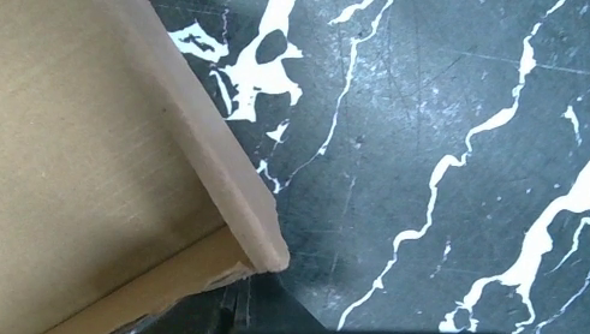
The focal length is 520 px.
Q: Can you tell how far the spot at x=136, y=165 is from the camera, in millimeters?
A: 141 mm
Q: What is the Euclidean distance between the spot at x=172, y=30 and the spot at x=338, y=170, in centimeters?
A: 5.8 cm
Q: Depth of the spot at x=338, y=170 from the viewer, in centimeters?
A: 14.8 cm
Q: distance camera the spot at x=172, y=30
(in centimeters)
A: 13.6 cm
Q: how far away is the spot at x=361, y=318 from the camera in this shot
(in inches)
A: 6.3 in
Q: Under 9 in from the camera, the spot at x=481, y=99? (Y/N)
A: Y
